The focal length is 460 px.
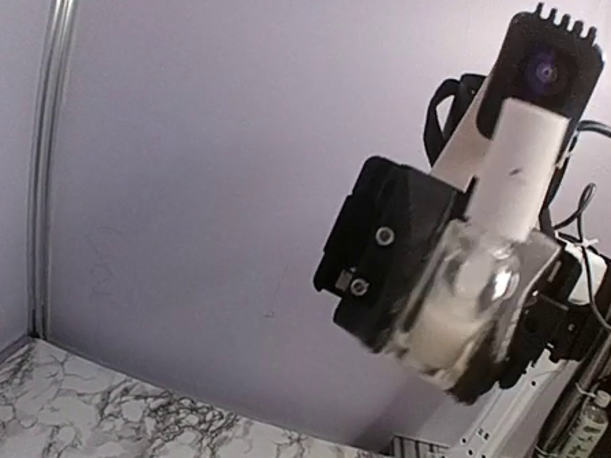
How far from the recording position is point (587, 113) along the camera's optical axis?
22.96 inches

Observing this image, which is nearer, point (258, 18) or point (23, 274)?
point (258, 18)

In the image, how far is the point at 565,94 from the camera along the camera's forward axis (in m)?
0.143

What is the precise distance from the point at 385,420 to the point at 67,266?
2.117ft

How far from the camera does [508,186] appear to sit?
0.100 m

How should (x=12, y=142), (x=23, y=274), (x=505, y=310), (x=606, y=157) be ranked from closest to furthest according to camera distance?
1. (x=505, y=310)
2. (x=606, y=157)
3. (x=12, y=142)
4. (x=23, y=274)

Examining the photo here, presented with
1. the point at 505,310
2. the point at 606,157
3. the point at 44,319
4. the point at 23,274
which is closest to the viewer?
the point at 505,310

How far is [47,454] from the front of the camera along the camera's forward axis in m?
0.522

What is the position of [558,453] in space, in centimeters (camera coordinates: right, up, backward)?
(49.2, -41.6, -71.9)

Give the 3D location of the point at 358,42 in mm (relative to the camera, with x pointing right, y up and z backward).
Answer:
(77, 261, -612)

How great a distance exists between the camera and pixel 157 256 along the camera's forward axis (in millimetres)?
740

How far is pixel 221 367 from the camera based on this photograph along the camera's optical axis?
0.777 m

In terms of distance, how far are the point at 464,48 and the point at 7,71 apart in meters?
0.678

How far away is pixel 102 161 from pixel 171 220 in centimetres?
15.6

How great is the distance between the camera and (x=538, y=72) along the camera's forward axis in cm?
14.4

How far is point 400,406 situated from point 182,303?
41.8 cm

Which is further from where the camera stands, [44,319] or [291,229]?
[44,319]

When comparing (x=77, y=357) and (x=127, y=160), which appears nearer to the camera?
(x=127, y=160)

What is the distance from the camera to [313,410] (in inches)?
30.45

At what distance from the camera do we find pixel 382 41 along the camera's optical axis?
606 mm

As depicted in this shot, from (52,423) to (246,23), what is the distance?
668 mm

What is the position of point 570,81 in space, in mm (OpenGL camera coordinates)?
(94, 53, -140)

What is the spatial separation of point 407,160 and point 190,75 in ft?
1.128
